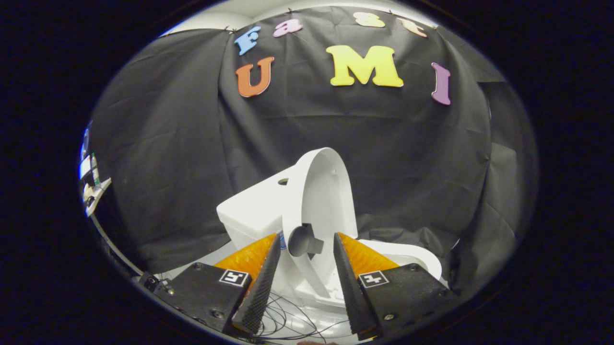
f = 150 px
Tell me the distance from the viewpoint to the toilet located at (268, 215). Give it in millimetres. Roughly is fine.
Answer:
226
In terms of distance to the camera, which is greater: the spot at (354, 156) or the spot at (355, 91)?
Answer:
spot at (354, 156)
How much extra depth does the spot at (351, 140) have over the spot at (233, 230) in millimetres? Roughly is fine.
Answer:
622
